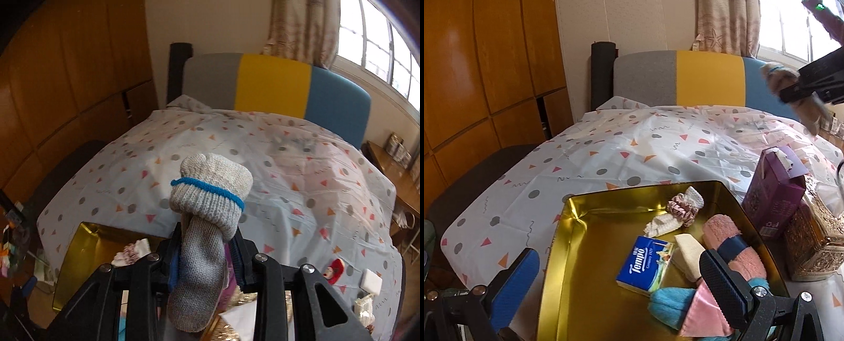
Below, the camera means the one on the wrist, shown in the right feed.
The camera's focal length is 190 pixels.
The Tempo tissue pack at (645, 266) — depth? 21.3 cm
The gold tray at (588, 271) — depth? 24.0 cm
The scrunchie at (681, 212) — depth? 27.2 cm
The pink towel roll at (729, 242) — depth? 22.6 cm
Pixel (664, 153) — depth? 50.2 cm
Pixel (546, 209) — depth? 37.1 cm
